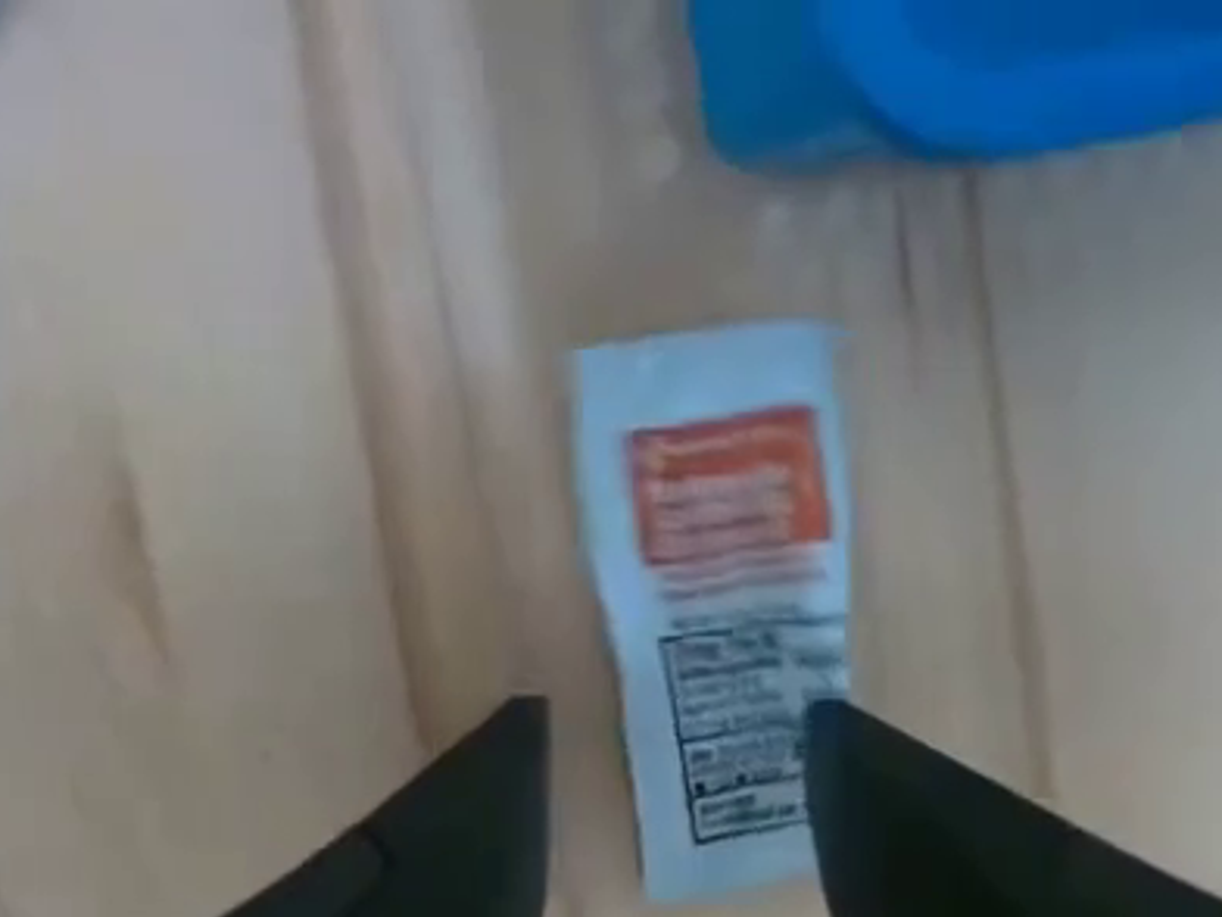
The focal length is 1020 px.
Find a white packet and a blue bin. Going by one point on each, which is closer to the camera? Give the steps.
White packet: at (712, 456), depth ≈ 11.4 cm
Blue bin: at (843, 79), depth ≈ 6.2 cm
Compare the depths: 6.2 < 11.4
Answer: blue bin
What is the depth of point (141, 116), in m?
0.102
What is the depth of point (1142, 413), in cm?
12.1
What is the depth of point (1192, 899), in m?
0.064
